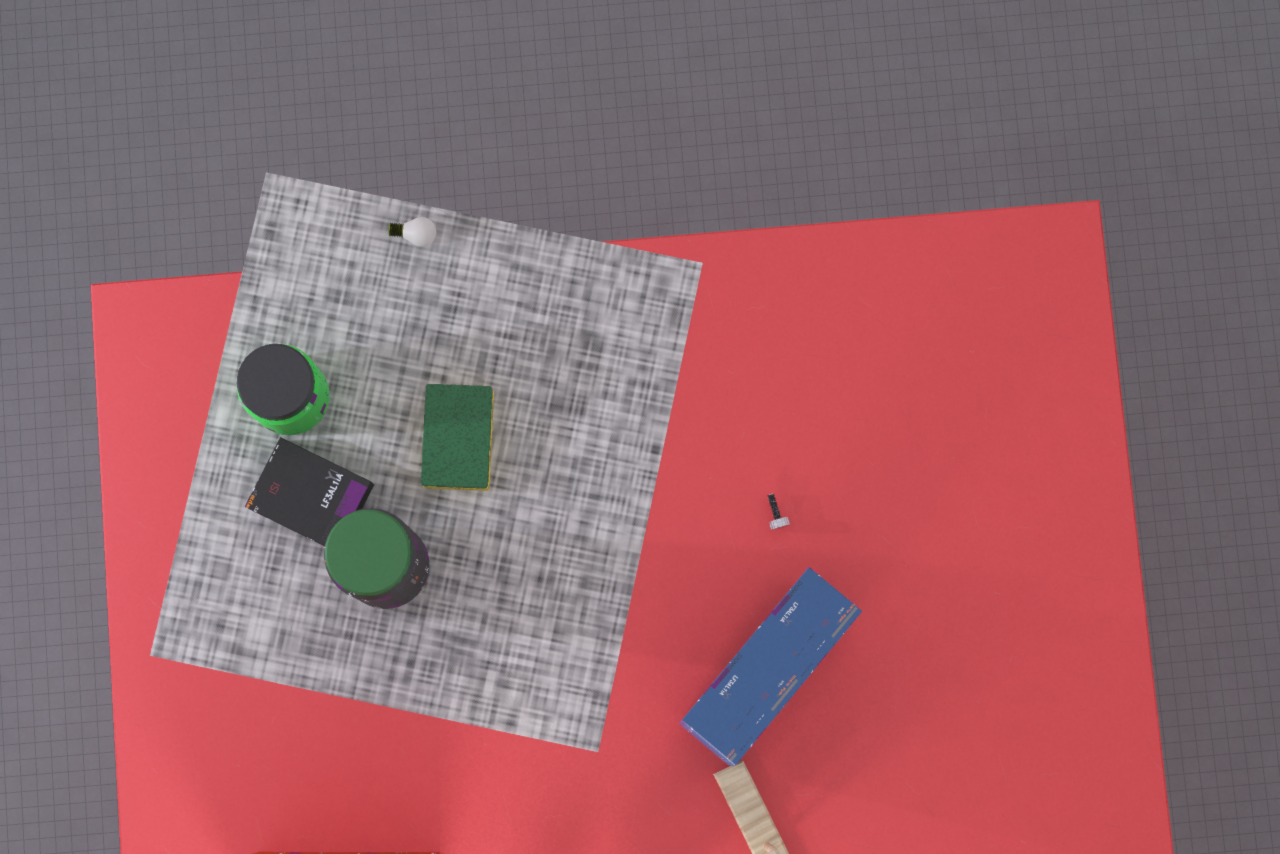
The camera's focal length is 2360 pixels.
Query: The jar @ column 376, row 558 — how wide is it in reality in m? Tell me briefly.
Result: Looks like 0.08 meters.
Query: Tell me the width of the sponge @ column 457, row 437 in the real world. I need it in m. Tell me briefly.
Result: It's about 0.06 meters across.
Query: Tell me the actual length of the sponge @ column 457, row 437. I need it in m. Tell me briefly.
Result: Best guess, 0.10 meters.
